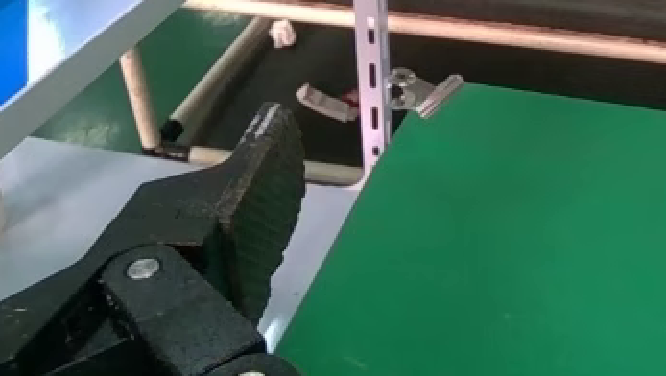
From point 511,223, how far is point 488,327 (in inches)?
4.23

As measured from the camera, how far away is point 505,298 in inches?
23.61

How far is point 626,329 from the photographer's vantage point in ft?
1.848

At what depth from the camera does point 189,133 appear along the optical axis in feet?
4.801

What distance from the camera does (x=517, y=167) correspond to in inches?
27.95

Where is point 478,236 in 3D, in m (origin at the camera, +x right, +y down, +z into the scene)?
(0.114, 0.039, 0.652)

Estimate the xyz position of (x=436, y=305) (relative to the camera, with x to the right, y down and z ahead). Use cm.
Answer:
(7.5, 8.3, 60.1)

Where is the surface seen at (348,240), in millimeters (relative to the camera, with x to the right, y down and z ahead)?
(15, 40, 663)

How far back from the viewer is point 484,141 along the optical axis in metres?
0.742

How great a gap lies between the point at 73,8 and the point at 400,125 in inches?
18.65

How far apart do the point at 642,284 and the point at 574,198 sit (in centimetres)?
10.6

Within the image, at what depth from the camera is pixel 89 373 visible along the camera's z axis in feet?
0.371

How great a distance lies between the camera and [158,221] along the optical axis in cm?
13.0

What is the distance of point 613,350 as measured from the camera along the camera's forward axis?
552 millimetres

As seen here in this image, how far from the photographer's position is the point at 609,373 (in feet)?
1.763
